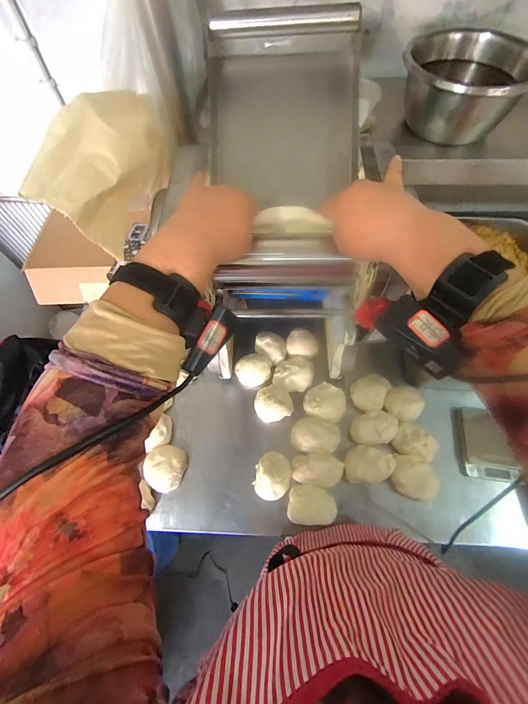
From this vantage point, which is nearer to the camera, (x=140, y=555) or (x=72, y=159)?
(x=140, y=555)

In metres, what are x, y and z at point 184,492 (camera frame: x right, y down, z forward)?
(-0.141, 0.249, 0.546)

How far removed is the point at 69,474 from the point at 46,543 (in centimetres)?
3.6

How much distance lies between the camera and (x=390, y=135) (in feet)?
1.730

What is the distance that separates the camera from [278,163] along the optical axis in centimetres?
41.4

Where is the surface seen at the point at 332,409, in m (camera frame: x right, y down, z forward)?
(0.128, 0.108, 0.578)

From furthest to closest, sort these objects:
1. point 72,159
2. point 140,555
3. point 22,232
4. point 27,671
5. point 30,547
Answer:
1. point 22,232
2. point 72,159
3. point 140,555
4. point 30,547
5. point 27,671

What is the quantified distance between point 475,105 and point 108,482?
65.7 cm

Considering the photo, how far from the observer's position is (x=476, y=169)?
501 mm

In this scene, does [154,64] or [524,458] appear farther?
[154,64]

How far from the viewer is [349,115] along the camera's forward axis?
15.72 inches

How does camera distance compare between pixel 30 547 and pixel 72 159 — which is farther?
pixel 72 159

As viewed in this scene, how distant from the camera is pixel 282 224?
0.381 metres

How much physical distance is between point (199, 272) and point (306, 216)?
0.619ft

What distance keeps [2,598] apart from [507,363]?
1.084 ft

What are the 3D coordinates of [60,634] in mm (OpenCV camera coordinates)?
(-98, 136, 148)

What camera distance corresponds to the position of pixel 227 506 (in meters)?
0.541

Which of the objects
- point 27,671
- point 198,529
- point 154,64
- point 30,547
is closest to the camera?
point 27,671

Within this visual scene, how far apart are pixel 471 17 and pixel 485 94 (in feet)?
0.775

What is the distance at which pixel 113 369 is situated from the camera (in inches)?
8.26

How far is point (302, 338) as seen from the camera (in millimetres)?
642

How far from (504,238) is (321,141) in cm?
44.3

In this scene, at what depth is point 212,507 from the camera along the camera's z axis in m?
0.539
